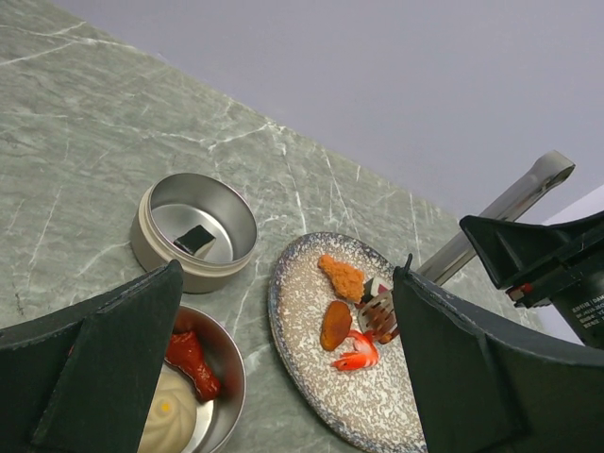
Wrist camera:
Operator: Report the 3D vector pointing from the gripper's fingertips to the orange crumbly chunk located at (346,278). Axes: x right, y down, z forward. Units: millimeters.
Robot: (62, 43, 298)
